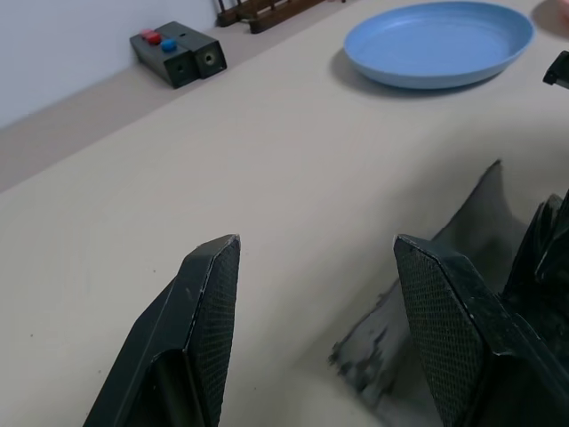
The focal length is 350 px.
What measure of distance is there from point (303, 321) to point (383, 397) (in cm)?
5.2

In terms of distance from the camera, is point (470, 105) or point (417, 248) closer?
point (417, 248)

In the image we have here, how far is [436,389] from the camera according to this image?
78 millimetres

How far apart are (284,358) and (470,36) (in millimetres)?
404

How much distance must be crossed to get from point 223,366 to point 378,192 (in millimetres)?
190

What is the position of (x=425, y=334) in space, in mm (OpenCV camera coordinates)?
(33, 28, 84)

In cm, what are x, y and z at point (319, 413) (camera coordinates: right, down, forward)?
(1.4, 8.2, 14.5)

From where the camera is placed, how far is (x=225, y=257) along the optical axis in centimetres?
8.7

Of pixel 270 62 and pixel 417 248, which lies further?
pixel 270 62

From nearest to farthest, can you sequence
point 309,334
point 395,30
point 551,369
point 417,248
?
1. point 551,369
2. point 417,248
3. point 309,334
4. point 395,30

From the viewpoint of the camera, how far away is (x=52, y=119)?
1.506ft

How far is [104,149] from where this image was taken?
0.372 metres

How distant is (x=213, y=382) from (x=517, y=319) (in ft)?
0.195

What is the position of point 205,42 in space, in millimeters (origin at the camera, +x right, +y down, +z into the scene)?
(-105, -227, 462)

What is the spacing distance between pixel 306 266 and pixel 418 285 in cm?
12.4

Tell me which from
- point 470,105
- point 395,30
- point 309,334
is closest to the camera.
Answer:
point 309,334

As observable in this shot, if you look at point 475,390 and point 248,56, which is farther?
point 248,56

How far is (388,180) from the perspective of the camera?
0.827 feet

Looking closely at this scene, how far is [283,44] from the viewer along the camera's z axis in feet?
1.595

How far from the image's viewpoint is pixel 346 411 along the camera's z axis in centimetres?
14.4

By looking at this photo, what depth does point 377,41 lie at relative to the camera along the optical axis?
417mm

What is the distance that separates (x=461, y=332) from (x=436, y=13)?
1.564 ft

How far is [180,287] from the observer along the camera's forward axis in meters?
0.070
